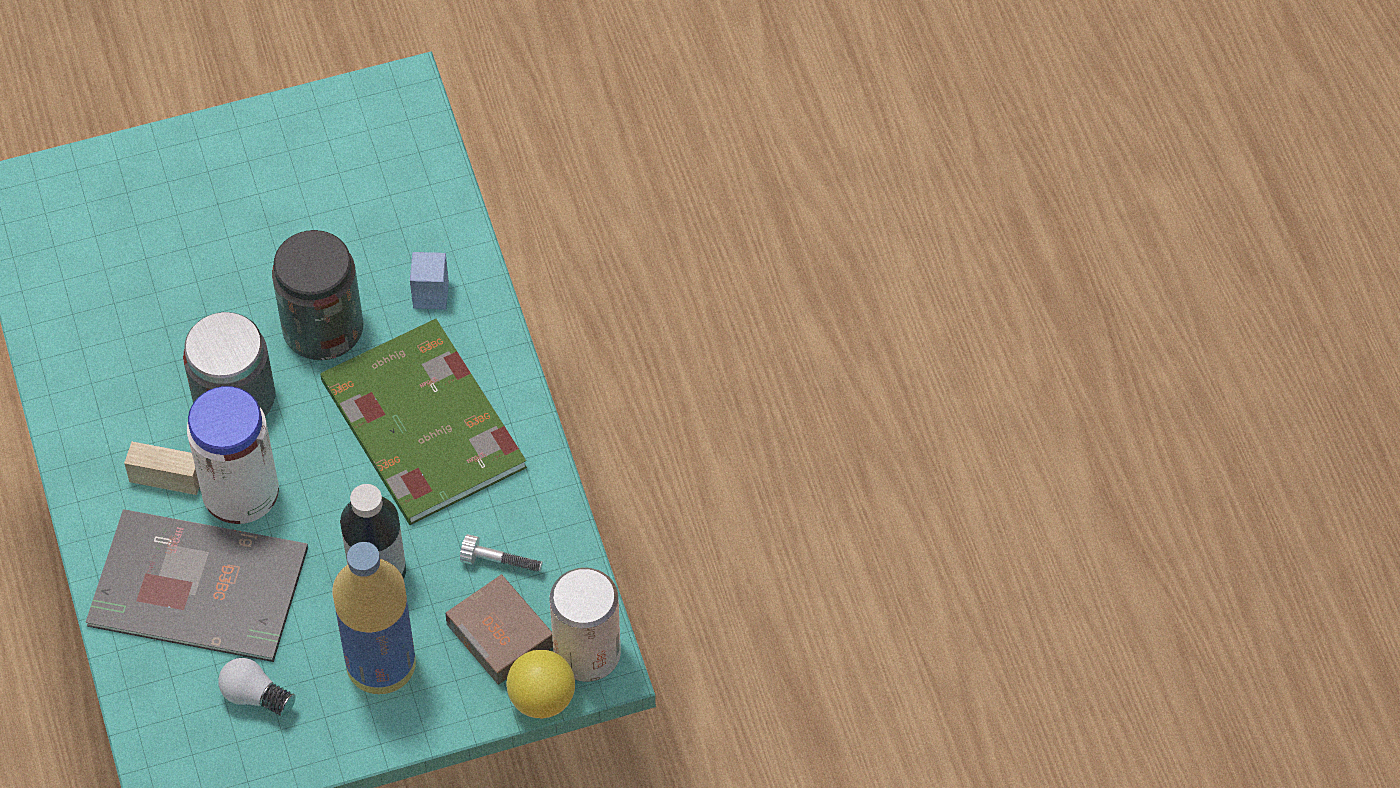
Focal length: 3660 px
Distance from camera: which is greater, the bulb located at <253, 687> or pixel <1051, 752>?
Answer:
Pixel <1051, 752>.
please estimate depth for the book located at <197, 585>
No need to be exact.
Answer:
Approximately 3.6 metres.
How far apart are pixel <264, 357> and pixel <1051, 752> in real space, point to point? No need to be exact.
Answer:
Approximately 1.1 metres.
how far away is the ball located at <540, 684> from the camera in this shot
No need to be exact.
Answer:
Approximately 3.5 metres.
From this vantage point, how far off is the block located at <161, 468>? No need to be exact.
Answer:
Approximately 3.7 metres.
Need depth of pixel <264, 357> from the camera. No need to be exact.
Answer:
Approximately 3.7 metres.
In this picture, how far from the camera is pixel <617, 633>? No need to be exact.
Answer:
Approximately 3.6 metres.
